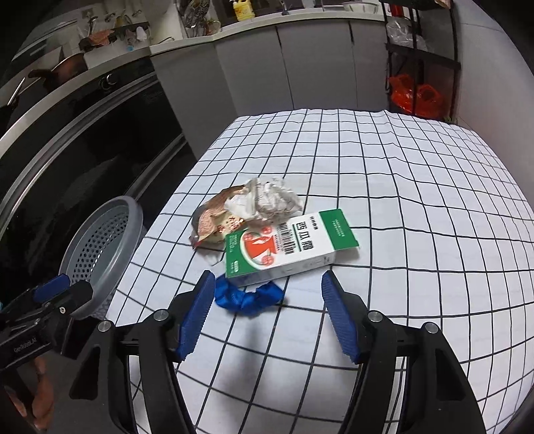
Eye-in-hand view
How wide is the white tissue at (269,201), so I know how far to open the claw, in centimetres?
3.7
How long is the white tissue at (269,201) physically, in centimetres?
7.1
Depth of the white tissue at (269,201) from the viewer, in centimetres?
17.7
